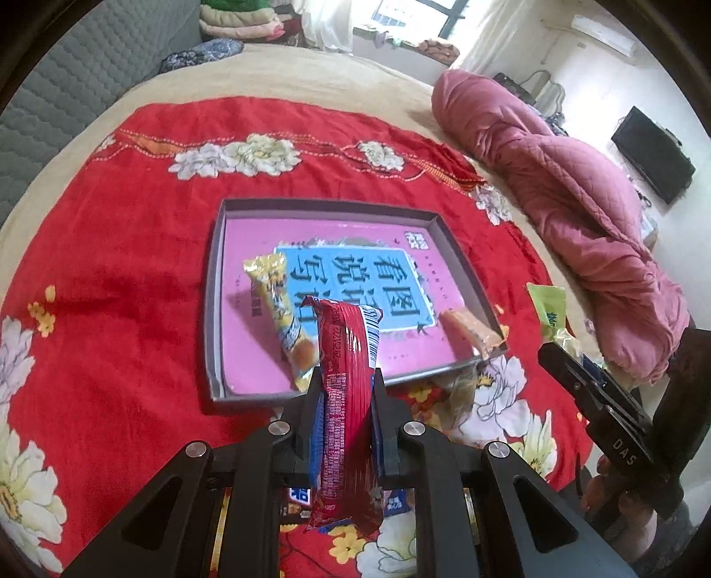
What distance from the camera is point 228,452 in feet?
0.225

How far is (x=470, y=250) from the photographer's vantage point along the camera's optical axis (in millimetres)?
385

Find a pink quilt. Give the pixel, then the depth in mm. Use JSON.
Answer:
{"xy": [577, 222], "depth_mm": 501}

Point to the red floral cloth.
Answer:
(111,266)

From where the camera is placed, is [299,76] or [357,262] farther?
[299,76]

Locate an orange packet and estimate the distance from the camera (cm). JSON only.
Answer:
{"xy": [470, 331], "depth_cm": 27.3}

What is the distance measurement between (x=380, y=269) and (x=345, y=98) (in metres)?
0.626

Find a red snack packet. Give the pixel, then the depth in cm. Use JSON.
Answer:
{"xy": [349, 382], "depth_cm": 9.7}

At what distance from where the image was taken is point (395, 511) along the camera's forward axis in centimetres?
16.8

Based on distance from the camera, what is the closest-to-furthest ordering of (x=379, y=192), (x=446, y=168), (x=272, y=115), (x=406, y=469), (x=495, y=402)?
1. (x=406, y=469)
2. (x=495, y=402)
3. (x=379, y=192)
4. (x=272, y=115)
5. (x=446, y=168)

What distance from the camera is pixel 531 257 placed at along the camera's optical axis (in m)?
0.462

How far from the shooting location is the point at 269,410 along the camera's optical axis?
201 millimetres

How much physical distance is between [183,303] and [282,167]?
252 mm

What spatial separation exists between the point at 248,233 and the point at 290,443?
0.873ft

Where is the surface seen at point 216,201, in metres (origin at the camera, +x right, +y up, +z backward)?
(-0.168, 0.130, -0.299)

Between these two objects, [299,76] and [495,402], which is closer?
[495,402]

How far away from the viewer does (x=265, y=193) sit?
33.3 centimetres

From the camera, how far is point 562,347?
0.149m

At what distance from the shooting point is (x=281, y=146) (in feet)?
1.280

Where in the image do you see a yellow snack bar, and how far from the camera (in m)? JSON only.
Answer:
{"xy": [284, 320], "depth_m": 0.212}

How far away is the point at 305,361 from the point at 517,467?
0.179 m

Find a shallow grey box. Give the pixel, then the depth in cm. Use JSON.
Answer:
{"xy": [213, 311], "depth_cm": 21.7}

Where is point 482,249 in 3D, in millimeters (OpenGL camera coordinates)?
(220, 91, -412)
